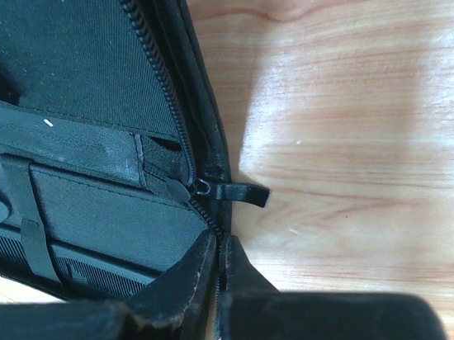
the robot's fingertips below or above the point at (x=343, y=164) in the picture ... below
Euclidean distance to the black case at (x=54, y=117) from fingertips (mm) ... 84
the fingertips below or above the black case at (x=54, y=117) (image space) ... below
